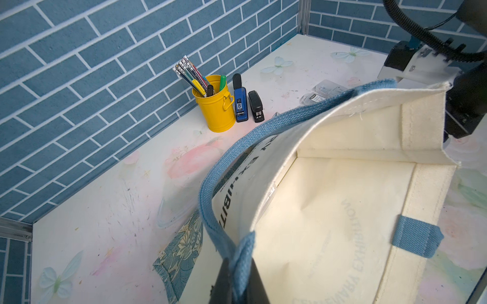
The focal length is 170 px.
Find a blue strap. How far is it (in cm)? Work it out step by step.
Location: (418, 236)
Edge pixels: (413, 252), (423, 221)
Span in pixels = sqrt((423 - 413)^2 + (252 - 221)^2) = 33 px
True span: about 3.6 cm
Depth = focal length * true span / span in pixels = 170 * 3.6 / 33 = 18.5 cm
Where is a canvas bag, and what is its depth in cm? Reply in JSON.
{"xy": [328, 187], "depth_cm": 25.7}
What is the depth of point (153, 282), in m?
0.335
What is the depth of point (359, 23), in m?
0.587
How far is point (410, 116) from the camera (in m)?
0.154
